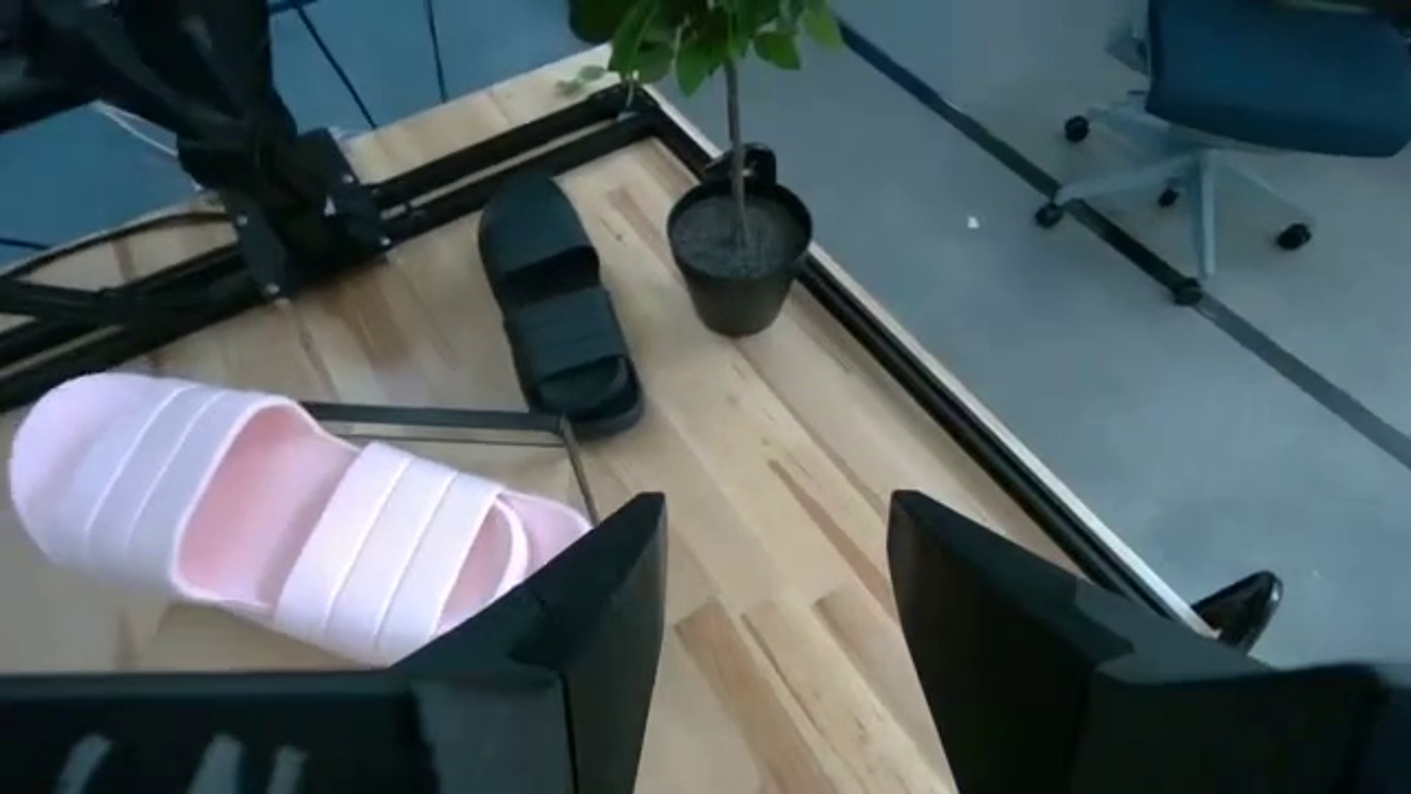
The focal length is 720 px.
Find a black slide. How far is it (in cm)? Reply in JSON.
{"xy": [580, 384], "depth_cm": 57.6}
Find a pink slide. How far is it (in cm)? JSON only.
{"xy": [188, 492], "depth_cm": 30.5}
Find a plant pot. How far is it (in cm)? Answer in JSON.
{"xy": [737, 294], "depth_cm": 58.6}
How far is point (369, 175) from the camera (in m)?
0.76
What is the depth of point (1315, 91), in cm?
151.1
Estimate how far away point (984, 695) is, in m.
0.08
